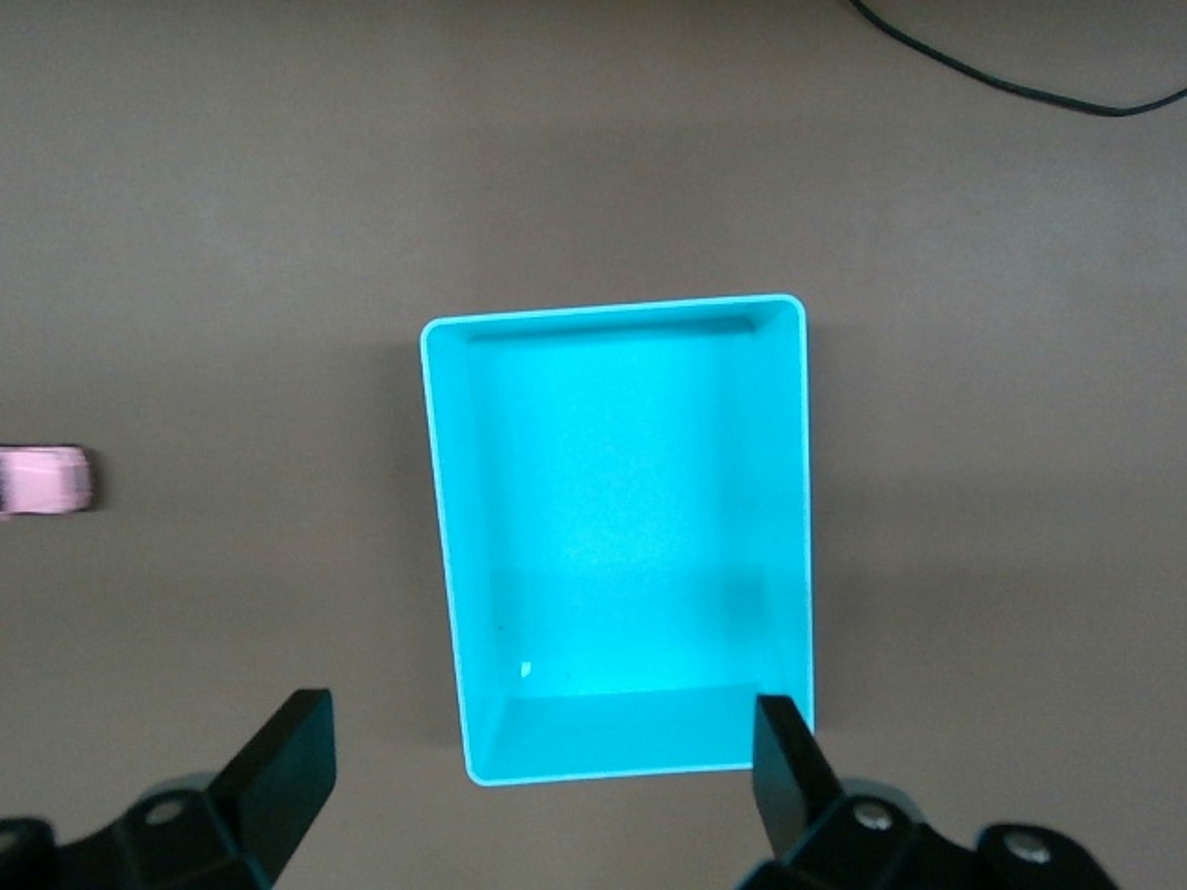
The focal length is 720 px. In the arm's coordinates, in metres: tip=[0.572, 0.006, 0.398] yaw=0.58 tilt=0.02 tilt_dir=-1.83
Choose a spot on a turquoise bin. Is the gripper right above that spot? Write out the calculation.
Turquoise bin: at (620, 445)
Where the gripper would land: (585, 459)
Gap right in the picture ~ 0.027 m
Gap up in the picture ~ 0.010 m
Picture right, in the arm's axes = (cos(yaw), sin(yaw)) = (cos(0.58), sin(0.58)) = (0.836, 0.548)
Picture up, in the arm's axes = (-sin(yaw), cos(yaw)) = (-0.548, 0.836)
Move = gap right * picture right + gap up * picture up = 0.027 * (0.836, 0.548) + 0.010 * (-0.548, 0.836) = (0.017, 0.023) m
Goal = tip + move = (0.572, 0.006) + (0.017, 0.023) = (0.589, 0.029) m
Length of the move = sqrt(0.017**2 + 0.023**2) = 0.029 m
Lined up (within 0.02 m)? 0.029 >= 0.02, so no
